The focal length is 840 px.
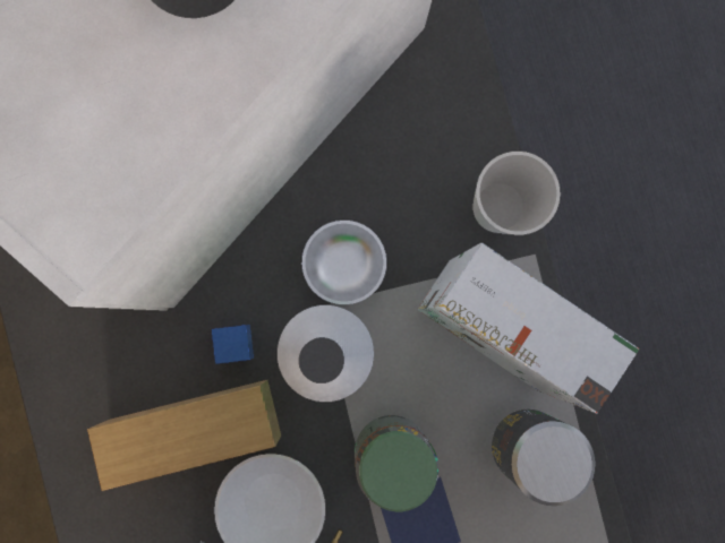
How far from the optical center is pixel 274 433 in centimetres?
79.0

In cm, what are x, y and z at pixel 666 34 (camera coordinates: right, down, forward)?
(54.9, -42.8, 151.6)

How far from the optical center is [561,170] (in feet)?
4.914

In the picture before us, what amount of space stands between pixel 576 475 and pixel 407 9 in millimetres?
434

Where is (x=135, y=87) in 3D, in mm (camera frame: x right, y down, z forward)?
(-151, -122, 558)

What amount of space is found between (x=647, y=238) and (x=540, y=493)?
0.874m

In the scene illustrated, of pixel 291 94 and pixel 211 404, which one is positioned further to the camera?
pixel 211 404

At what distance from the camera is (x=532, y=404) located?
0.849 meters

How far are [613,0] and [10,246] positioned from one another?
50.22 inches

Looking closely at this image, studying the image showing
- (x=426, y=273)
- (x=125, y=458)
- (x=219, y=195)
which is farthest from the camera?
(x=426, y=273)

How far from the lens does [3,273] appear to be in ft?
2.775

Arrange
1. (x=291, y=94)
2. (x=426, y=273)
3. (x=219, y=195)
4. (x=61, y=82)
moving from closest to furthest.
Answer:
1. (x=61, y=82)
2. (x=291, y=94)
3. (x=219, y=195)
4. (x=426, y=273)

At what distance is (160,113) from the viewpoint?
0.557 meters

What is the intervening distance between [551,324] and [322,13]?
0.289 meters

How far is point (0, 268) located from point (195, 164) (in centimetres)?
39.2

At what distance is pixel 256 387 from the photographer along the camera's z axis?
77.2 centimetres

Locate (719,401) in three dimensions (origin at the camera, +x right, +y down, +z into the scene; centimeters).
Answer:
(63.0, 22.9, 148.0)

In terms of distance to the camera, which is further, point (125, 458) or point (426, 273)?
point (426, 273)

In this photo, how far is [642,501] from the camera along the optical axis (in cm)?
146.8

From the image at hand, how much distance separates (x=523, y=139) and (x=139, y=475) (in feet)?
3.212

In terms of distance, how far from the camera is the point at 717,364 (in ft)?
4.869

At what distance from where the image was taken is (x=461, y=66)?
86.7 centimetres

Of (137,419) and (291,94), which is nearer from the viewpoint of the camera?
(291,94)
